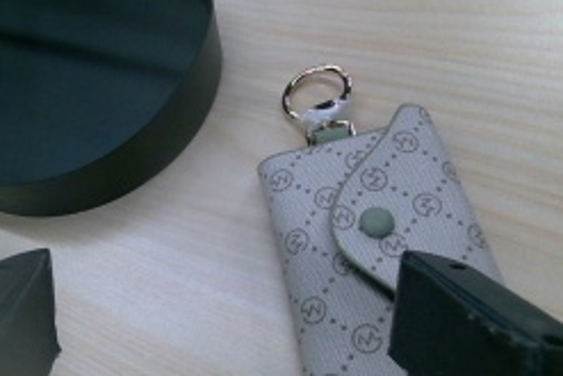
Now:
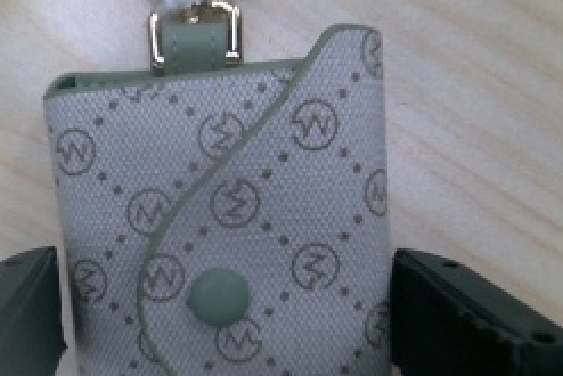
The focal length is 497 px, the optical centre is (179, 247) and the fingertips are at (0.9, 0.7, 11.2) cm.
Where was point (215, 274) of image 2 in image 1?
[372, 210]
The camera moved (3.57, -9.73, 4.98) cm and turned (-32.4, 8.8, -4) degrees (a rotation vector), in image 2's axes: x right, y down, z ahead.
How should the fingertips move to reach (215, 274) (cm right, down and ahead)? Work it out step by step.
Match in image 1: (372, 210)
Lens distortion: small
With the camera's turn undone = (372, 210) rotated by (32.4, -8.8, 4) degrees = (333, -96)
Disparity in y = -96 − 274 = -370 px
Pixels from centre = -96 − 247 = -343 px
Depth = (focal length × move down − pixels from centre × move ahead) / disparity = (497 × (-9.73) − (-343) × 4.98) / (-370) = (-4835.81 − (-1708.14)) / (-370) = -3127.67 / (-370) = 8.5 cm
Right of the camera = (x − centre x) × depth / focal length = (215 − 179) × 8.5 / 497 = 0.6 cm
Down from the camera = (y − centre y) × depth / focal length = (274 − 247) × 8.5 / 497 = 0.5 cm
From the fingertips = (right, down, depth) − fingertips = (0.6, 0.5, 8.5) − (0.9, 0.7, 11.2) = (-0.3, -0.2, -2.7) cm
Between the fingers? maybe
